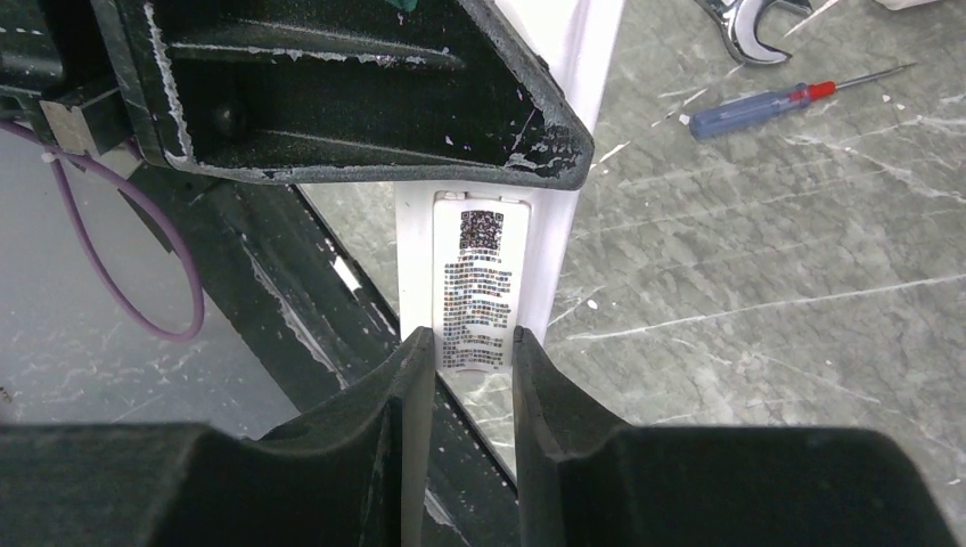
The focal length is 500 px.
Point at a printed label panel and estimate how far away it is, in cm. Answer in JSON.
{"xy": [482, 285], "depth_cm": 13.8}
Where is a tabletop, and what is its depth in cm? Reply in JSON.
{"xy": [742, 285], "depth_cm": 34.8}
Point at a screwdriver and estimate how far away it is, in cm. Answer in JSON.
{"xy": [776, 105], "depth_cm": 30.9}
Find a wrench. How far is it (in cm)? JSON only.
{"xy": [752, 25], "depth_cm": 30.4}
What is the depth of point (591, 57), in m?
0.101
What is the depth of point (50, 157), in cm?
39.7
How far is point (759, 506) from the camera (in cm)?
3.0
